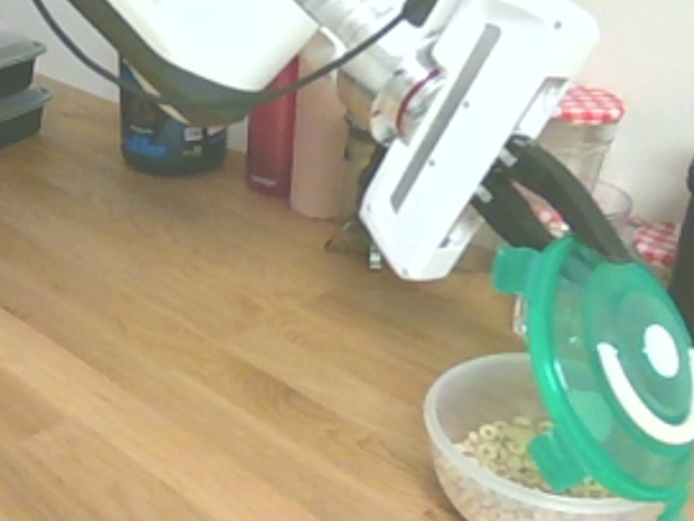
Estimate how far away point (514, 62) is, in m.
0.584
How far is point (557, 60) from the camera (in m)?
0.574
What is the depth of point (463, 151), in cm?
62.2
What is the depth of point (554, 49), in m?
0.566
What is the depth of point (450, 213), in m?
0.637
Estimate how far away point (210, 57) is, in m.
0.628
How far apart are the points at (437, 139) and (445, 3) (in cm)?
8.3
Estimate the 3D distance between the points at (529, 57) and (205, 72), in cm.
19.5
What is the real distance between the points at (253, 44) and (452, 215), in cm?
16.7
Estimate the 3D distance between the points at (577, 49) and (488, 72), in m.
0.051
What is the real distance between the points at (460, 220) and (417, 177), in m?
0.041
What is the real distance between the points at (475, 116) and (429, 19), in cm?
6.6
